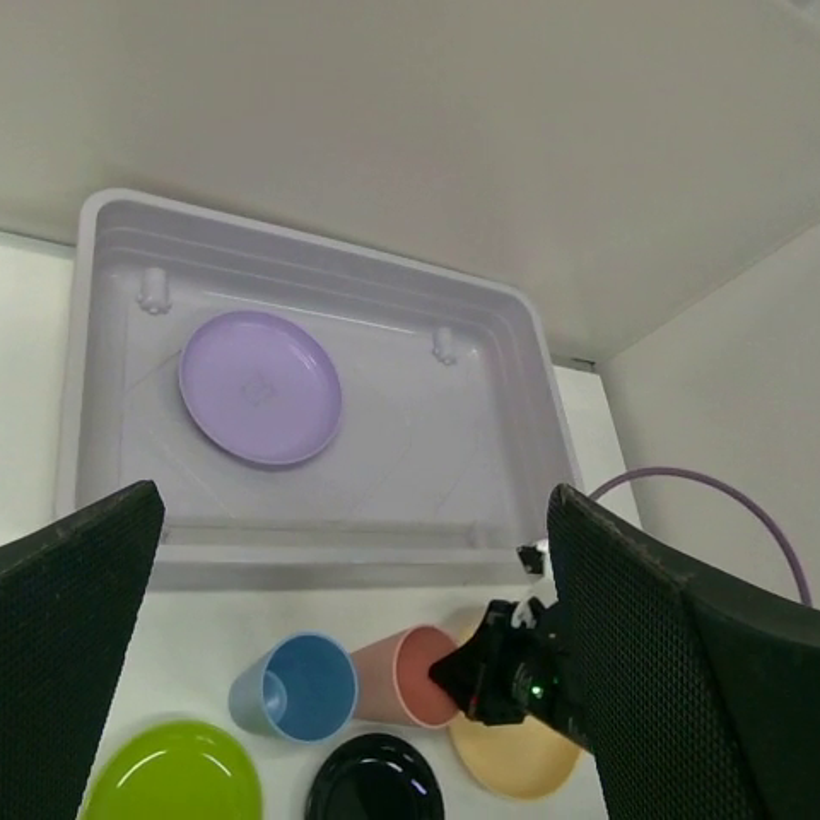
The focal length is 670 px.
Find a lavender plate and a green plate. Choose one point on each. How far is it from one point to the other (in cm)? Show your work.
Lavender plate: at (262, 392), depth ≈ 79.4 cm
Green plate: at (181, 769), depth ≈ 58.4 cm
Offset in the image plane ≈ 34.1 cm
Depth offset = 79.4 − 58.4 = 21.0 cm
Straight-line distance = √(offset in the image plane² + depth offset²) = √(34.1² + 21.0²) = 40.0 cm
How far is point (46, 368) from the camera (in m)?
0.688
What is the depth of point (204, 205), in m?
0.753
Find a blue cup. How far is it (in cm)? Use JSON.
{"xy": [299, 692], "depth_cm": 62.2}
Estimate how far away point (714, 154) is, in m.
0.759
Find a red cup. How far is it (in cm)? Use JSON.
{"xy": [398, 692], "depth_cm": 57.4}
